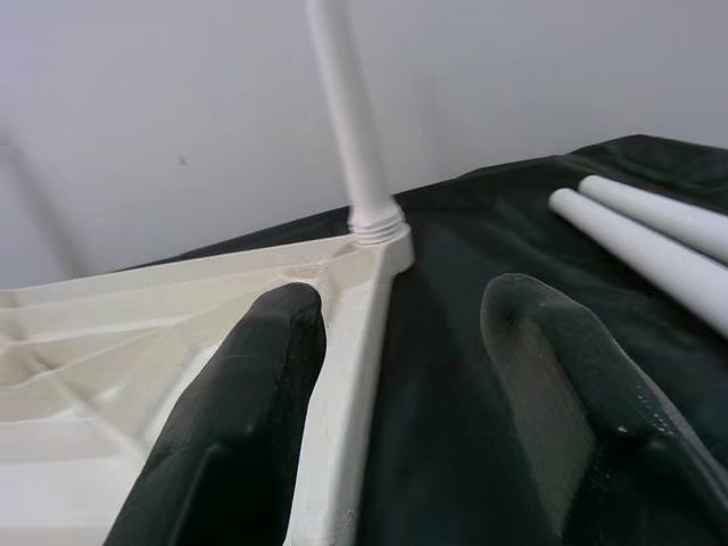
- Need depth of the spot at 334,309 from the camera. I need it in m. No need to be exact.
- 0.38 m
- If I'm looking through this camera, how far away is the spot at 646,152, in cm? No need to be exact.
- 55 cm
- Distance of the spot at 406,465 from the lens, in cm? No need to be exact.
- 24 cm
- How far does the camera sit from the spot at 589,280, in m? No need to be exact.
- 0.34 m
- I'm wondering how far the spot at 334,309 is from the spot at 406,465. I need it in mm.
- 163 mm
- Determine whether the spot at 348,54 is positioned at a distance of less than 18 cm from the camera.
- Nope
